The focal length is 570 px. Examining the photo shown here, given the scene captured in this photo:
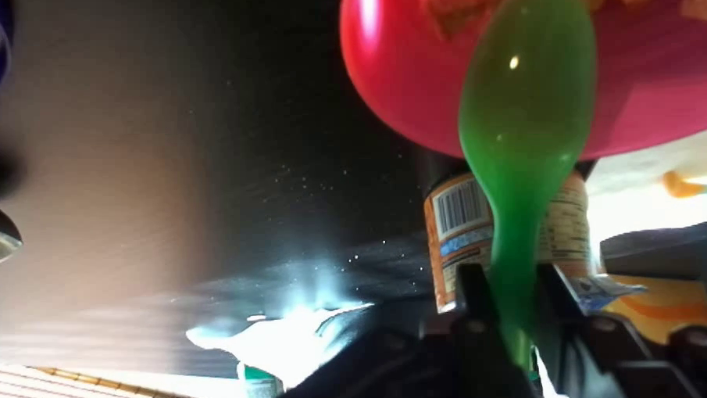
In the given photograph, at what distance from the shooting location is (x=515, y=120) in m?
0.13

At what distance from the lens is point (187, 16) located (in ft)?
0.56

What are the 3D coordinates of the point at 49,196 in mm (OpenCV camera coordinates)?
(-133, 0, 268)

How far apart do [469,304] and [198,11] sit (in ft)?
0.36

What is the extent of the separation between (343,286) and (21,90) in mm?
283

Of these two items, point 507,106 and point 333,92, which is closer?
point 507,106

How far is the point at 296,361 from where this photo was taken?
2.042ft

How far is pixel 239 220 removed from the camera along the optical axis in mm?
307

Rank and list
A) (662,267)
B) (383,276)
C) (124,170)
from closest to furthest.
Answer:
(124,170) < (383,276) < (662,267)

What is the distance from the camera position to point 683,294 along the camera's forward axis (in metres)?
0.52

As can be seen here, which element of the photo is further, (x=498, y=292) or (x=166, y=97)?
(x=166, y=97)

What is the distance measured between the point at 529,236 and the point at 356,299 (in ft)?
1.15

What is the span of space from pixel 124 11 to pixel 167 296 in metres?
0.29

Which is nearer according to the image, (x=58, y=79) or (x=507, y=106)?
(x=507, y=106)

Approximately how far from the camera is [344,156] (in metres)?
0.25

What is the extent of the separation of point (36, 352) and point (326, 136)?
1.499 feet

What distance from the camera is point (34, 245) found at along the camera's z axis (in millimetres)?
316

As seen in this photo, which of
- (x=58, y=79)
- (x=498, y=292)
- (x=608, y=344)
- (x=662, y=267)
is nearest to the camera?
(x=608, y=344)

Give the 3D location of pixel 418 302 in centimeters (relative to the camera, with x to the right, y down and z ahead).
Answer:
(5.7, 9.0, 49.0)

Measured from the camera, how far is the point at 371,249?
1.203 ft

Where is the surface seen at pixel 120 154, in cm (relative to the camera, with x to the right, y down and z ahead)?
(-9.1, -1.7, 23.8)

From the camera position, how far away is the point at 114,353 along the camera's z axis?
586 mm

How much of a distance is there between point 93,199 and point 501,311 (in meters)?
0.20
